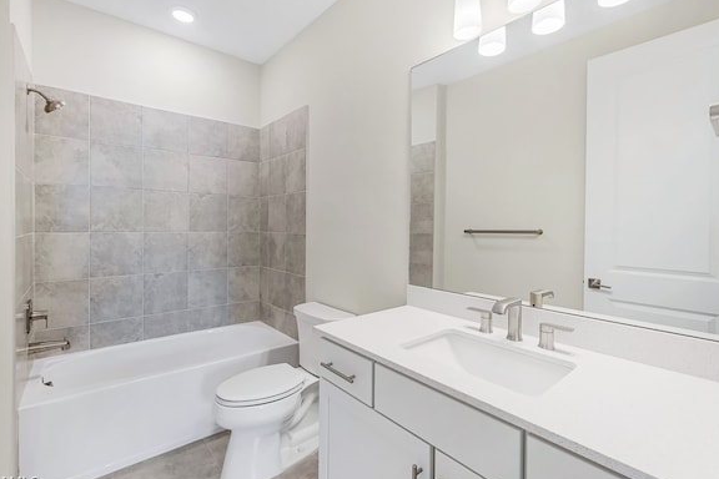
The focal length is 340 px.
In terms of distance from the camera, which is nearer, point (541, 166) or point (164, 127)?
point (541, 166)

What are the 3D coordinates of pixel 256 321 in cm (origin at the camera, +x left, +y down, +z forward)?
(87, 69, 285)

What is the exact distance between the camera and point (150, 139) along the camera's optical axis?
7.58ft

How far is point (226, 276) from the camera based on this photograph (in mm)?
2684

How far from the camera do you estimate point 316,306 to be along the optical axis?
83.9 inches

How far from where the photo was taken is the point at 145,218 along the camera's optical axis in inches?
91.2

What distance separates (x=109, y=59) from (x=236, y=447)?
2459mm

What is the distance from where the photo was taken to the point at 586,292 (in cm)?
110

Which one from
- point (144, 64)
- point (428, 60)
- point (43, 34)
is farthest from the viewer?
point (144, 64)

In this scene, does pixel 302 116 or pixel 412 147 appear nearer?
pixel 412 147

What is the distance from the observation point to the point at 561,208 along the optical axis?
44.8 inches

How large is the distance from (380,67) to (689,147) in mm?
1309

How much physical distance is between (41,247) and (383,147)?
6.90 feet

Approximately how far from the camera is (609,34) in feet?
3.37

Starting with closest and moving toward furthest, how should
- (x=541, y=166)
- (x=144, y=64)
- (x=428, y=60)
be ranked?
(x=541, y=166)
(x=428, y=60)
(x=144, y=64)

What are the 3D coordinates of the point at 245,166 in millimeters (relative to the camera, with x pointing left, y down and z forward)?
(943, -605, 2755)

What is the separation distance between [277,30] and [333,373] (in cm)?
225

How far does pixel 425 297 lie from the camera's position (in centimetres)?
154

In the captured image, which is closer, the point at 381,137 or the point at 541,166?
the point at 541,166

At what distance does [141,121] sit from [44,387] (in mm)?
1660

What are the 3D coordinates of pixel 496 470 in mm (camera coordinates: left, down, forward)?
(-286, 484, 726)

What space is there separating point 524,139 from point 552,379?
2.63 feet

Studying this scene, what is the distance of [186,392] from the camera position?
1.94m
